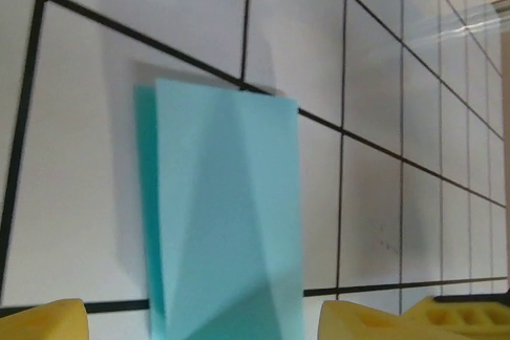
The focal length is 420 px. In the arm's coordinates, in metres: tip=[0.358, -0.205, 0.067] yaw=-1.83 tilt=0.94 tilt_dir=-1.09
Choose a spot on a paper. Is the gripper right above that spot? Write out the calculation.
Paper: pixel (219, 162)
Where the gripper would land: (73, 287)
Error right in the image ≈ 0.063 m
Error up in the image ≈ 0.046 m
Image right, in the arm's axes = (cos(yaw), sin(yaw)) = (cos(-1.83), sin(-1.83)) = (-0.256, -0.967)
Image up, in the arm's axes = (-sin(yaw), cos(yaw)) = (0.967, -0.256)
Move = error right × image right + error up × image up = 0.063 × (-0.256, -0.967) + 0.046 × (0.967, -0.256) = (0.028, -0.073) m
Goal = tip + move = (0.358, -0.205) + (0.028, -0.073) = (0.386, -0.278) m
Distance to move = √(0.028² + (-0.073)²) = 0.078 m
Lined up (within 0.02 m)? 0.078 ≥ 0.02, so no
